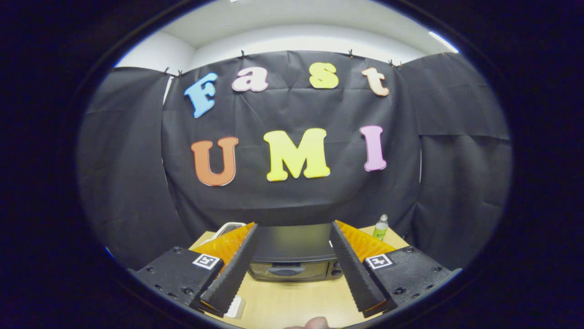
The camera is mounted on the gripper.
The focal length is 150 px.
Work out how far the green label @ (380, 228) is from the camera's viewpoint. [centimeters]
49 cm
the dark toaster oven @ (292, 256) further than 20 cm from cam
yes
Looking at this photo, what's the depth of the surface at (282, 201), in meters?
0.77 m
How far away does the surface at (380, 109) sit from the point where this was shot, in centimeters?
81 cm
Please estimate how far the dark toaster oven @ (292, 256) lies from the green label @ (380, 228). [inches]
16 in
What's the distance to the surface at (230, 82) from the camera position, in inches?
30 in
